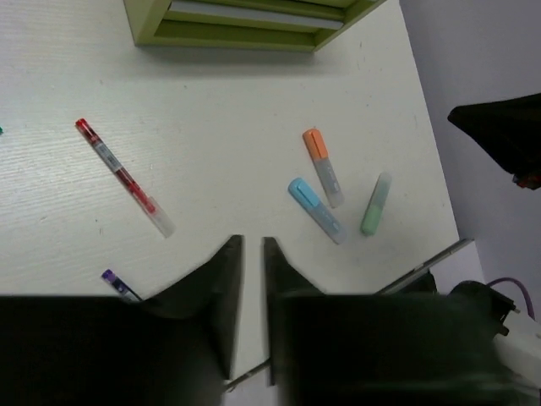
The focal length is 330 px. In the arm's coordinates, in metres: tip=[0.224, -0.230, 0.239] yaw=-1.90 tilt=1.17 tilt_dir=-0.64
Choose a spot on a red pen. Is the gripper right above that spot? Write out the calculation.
Red pen: pixel (149, 205)
Where the gripper would land: (127, 256)
Offset right in the image ≈ 0.016 m
Offset up in the image ≈ 0.053 m
Image right, in the arm's axes = (cos(yaw), sin(yaw)) = (cos(-1.90), sin(-1.90)) = (-0.323, -0.946)
Image up, in the arm's axes = (-sin(yaw), cos(yaw)) = (0.946, -0.323)
Move = offset right × image right + offset up × image up = 0.016 × (-0.323, -0.946) + 0.053 × (0.946, -0.323) = (0.045, -0.032) m
Goal = tip + move = (0.224, -0.230) + (0.045, -0.032) = (0.269, -0.262) m
Distance to move = √(0.045² + (-0.032)²) = 0.055 m
Lined up (within 0.02 m)? 0.055 ≥ 0.02, so no
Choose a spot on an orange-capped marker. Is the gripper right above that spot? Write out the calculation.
Orange-capped marker: pixel (313, 137)
Where the gripper would land: (127, 256)
Offset right in the image ≈ 0.231 m
Offset up in the image ≈ 0.171 m
Image right, in the arm's axes = (cos(yaw), sin(yaw)) = (cos(-1.90), sin(-1.90)) = (-0.323, -0.946)
Image up, in the arm's axes = (-sin(yaw), cos(yaw)) = (0.946, -0.323)
Move = offset right × image right + offset up × image up = 0.231 × (-0.323, -0.946) + 0.171 × (0.946, -0.323) = (0.087, -0.274) m
Goal = tip + move = (0.224, -0.230) + (0.087, -0.274) = (0.311, -0.504) m
Distance to move = √(0.087² + (-0.274)²) = 0.287 m
Lined up (within 0.02 m)? 0.287 ≥ 0.02, so no
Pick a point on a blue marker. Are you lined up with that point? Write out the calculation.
Blue marker: pixel (299, 189)
Where the gripper would land: (127, 256)
Offset right in the image ≈ 0.207 m
Offset up in the image ≈ 0.092 m
Image right, in the arm's axes = (cos(yaw), sin(yaw)) = (cos(-1.90), sin(-1.90)) = (-0.323, -0.946)
Image up, in the arm's axes = (-sin(yaw), cos(yaw)) = (0.946, -0.323)
Move = offset right × image right + offset up × image up = 0.207 × (-0.323, -0.946) + 0.092 × (0.946, -0.323) = (0.020, -0.226) m
Goal = tip + move = (0.224, -0.230) + (0.020, -0.226) = (0.244, -0.456) m
Distance to move = √(0.020² + (-0.226)²) = 0.227 m
Lined up (within 0.02 m)? 0.227 ≥ 0.02, so no
